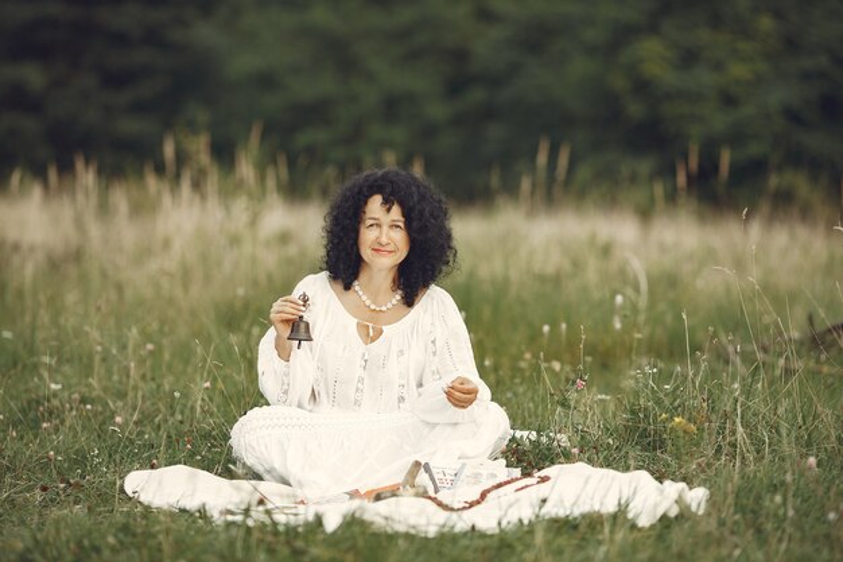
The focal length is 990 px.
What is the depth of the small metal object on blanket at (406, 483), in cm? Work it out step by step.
Edge pixels: (371, 497), (427, 487)
Actual size: about 21.5 cm
Size in pixels = sqrt((427 - 371)^2 + (497 - 487)^2) = 57 px
Depth = focal length * actual size / size in pixels = 990 * 21.5 / 57 = 373.4 cm
